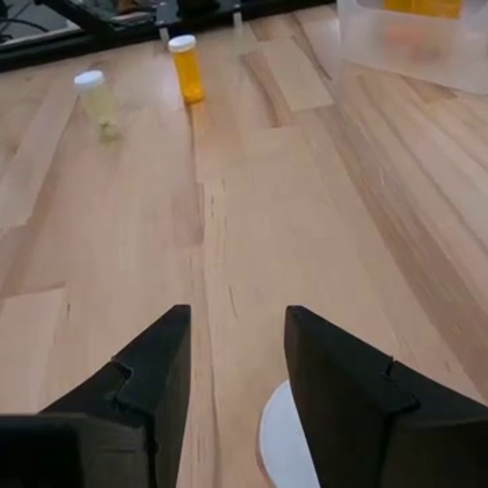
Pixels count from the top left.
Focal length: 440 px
<question>Looking at this frame, how far are the fingertips from the white cap at pixel 182,42 (centimeters)?</question>
<answer>37.8cm</answer>
